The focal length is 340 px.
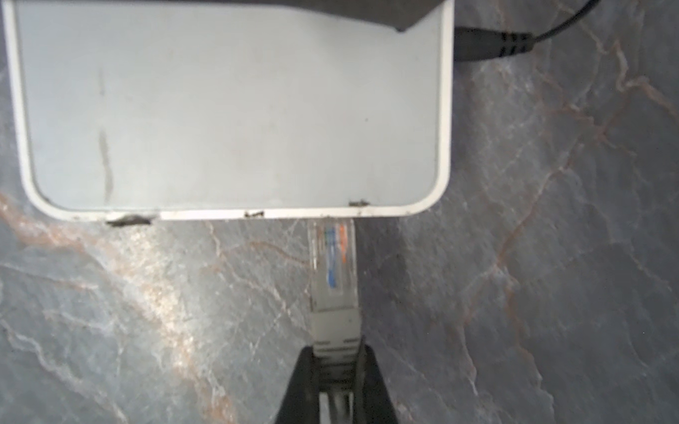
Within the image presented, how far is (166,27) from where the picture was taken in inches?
2.91

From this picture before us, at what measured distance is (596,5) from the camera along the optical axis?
3.78 inches

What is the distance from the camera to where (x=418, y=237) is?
10.9 centimetres

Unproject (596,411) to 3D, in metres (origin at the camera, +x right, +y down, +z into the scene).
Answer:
(0.087, 0.063, 0.124)

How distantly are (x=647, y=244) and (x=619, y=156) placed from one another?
0.03 meters

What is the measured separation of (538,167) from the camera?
0.11 m

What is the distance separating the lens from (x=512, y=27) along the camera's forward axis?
0.10m

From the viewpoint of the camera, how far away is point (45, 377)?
11.4cm

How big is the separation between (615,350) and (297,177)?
12.0 cm

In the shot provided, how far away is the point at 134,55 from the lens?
7.5 centimetres

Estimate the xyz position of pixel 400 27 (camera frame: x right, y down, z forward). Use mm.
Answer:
(14, -40, 73)

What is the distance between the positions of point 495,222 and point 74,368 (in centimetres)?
14.4

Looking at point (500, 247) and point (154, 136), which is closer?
point (154, 136)

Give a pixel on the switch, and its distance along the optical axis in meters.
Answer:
(230, 105), 0.078 meters

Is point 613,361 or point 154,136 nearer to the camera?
point 154,136

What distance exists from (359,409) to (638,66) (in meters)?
0.12

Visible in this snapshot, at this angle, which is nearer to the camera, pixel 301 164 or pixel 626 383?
pixel 301 164

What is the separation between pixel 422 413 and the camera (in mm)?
122
